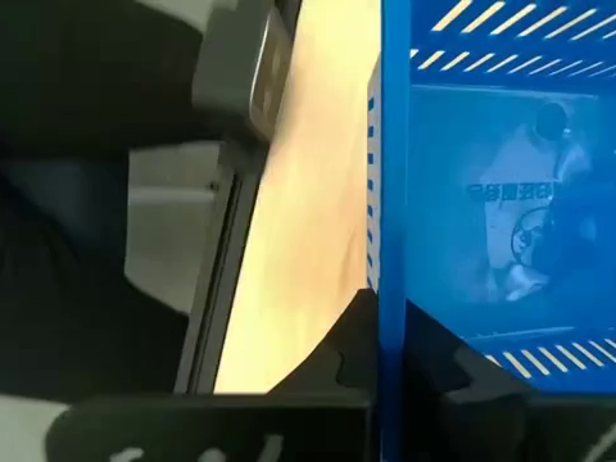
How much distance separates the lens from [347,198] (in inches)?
8.19

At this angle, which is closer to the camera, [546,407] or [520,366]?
[546,407]

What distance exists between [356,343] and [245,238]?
0.144 metres

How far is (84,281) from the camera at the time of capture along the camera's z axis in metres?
0.407

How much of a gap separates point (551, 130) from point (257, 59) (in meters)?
0.142

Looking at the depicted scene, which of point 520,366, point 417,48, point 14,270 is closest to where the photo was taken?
point 417,48

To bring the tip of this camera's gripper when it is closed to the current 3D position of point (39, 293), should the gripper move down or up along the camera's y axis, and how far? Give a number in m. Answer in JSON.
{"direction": "down", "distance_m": 0.037}

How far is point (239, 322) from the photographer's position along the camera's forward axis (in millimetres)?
211

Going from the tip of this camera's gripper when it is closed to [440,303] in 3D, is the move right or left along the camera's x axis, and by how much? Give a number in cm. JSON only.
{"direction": "right", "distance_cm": 4.5}

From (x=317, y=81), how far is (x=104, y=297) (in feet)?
1.025

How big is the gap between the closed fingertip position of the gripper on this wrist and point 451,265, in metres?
0.101

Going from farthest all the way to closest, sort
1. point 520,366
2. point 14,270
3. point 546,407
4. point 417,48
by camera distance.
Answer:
point 14,270 → point 520,366 → point 417,48 → point 546,407

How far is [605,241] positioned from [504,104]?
9.0 cm

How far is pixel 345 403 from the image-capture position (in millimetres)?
34

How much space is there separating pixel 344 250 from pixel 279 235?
34mm

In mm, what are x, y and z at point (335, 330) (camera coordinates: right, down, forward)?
(5, 19, 79)

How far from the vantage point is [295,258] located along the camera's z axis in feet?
0.687

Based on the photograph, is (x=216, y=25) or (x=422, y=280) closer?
(x=216, y=25)

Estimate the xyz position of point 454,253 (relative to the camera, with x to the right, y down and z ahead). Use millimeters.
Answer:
(71, 11, 195)

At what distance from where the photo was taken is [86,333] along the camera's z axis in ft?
1.303

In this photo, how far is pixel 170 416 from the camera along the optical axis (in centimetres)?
3.5

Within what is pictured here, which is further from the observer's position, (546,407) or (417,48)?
(417,48)

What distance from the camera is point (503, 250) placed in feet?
0.649

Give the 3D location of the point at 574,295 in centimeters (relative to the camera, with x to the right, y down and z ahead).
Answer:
(13.9, 3.4, 20.4)

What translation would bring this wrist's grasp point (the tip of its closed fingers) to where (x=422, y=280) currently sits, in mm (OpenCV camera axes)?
(35, 4, 87)

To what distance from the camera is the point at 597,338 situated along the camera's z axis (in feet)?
0.662

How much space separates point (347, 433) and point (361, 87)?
0.196m
